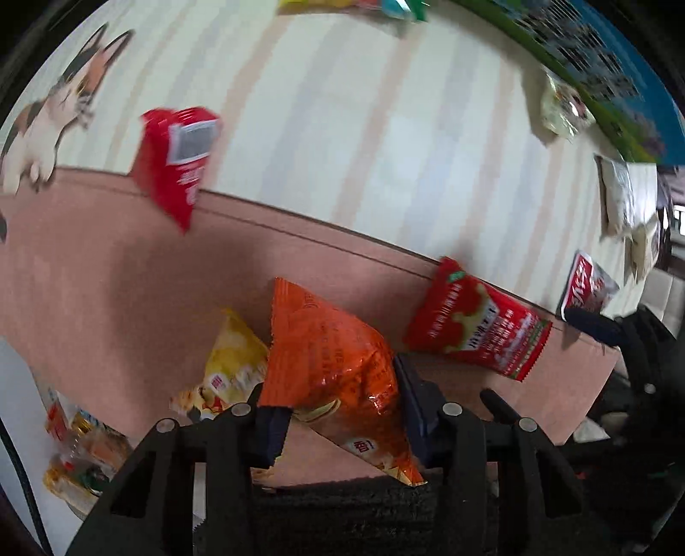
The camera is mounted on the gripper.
> What's the camera's distance to the red packet at (178,162) in millimetres? Just the number.
106
> Point to an orange snack bag.
(334,368)
> Which object has the greater depth, point (527,219) or point (225,186)?
point (527,219)
> What's the 3D distance point (198,432) to the yellow snack bag at (230,368) in millimetres? Just the number.
85
